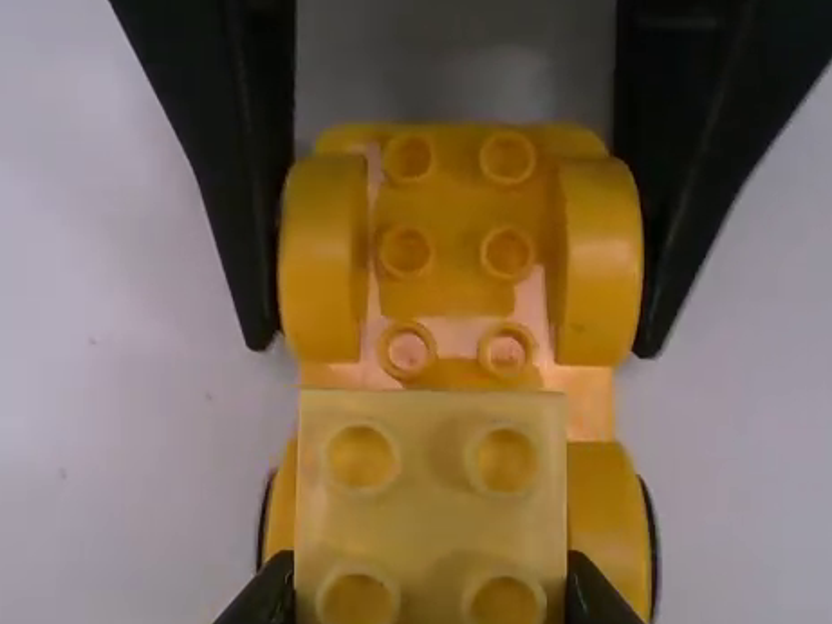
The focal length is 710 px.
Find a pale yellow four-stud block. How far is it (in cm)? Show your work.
Location: (434, 502)
Edges: (294, 567), (563, 570)
Span in the image = √((563 - 294)² + (570 - 567)²) = 269 px
Actual span ≈ 3.2 cm
Distance = focal length × actual span / span in the image = 710 × 3.2 / 269 = 8.4 cm
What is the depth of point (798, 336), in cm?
13.5
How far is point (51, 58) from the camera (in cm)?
14.7
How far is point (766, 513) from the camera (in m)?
0.13
